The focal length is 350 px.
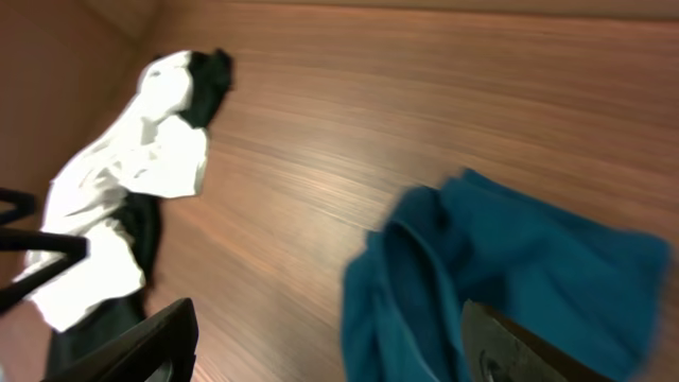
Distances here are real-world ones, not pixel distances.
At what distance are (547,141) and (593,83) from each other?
6.7 centimetres

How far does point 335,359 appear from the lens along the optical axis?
0.34 metres

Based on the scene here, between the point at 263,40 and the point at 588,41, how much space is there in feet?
1.43

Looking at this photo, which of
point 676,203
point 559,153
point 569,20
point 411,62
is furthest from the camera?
point 411,62

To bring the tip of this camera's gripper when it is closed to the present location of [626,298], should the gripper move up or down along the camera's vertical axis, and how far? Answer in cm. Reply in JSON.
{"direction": "down", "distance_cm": 4.2}

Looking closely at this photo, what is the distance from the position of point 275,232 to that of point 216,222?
104mm

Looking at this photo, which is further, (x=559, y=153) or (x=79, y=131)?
(x=79, y=131)

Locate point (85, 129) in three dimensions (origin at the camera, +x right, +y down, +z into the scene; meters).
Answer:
(-0.546, -0.131, 0.743)

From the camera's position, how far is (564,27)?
0.34m

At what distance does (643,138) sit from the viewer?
0.28m

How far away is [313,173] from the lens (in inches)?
16.82

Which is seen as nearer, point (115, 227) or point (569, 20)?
point (569, 20)

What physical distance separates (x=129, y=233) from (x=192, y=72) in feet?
0.92

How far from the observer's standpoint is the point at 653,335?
0.23 meters

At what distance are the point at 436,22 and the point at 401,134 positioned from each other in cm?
14.8

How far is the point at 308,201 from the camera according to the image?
0.42m

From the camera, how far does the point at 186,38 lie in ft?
2.20

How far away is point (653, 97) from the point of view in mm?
289

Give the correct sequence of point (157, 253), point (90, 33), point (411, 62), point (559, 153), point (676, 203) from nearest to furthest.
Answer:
point (676, 203), point (559, 153), point (411, 62), point (157, 253), point (90, 33)

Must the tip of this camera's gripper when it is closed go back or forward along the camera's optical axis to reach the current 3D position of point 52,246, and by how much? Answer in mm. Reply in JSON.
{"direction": "forward", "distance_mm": 104}

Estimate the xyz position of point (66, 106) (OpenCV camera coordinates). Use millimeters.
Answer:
(-558, -173, 705)

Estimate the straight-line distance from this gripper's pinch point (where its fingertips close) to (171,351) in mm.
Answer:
41

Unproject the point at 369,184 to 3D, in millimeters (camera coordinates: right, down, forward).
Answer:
(38, -7, 386)

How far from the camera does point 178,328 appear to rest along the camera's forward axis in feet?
0.27

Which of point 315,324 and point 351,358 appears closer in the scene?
point 351,358

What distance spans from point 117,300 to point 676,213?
638mm

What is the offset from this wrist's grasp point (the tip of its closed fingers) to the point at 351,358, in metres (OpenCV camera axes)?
(0.014, 0.111, 0.204)
